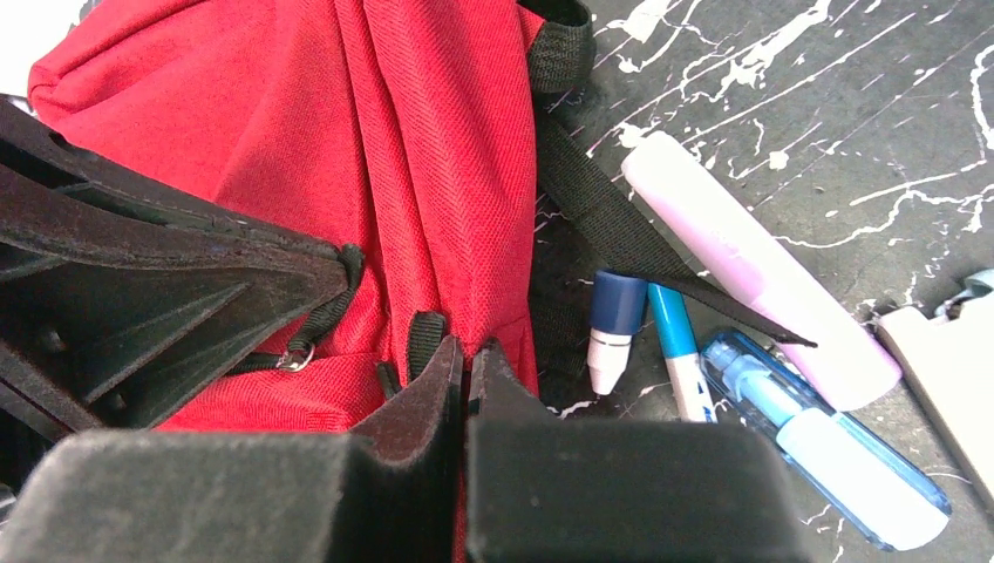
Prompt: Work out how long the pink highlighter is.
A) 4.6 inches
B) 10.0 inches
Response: A)

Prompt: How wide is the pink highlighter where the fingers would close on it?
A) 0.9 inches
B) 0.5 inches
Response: A)

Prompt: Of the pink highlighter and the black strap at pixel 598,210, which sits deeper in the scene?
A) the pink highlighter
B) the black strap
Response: B)

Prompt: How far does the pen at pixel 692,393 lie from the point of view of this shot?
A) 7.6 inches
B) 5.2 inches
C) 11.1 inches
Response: A)

